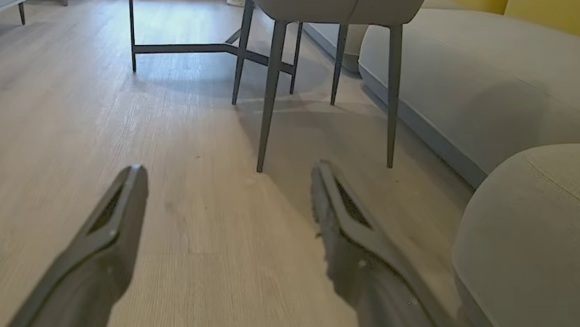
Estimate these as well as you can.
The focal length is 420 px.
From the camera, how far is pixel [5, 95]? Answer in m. Its depth is about 1.37 m.
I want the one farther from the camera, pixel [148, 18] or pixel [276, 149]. Pixel [148, 18] is the more distant one.
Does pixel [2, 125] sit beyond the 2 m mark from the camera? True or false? false
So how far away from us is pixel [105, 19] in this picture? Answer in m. Approximately 2.46 m.
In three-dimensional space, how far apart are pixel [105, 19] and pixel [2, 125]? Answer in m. About 1.53 m.
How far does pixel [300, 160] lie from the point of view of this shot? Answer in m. The camera is 1.19 m from pixel [300, 160].
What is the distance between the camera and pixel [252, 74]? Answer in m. 1.77 m.
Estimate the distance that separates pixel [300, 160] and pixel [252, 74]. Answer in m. roughly 0.71 m
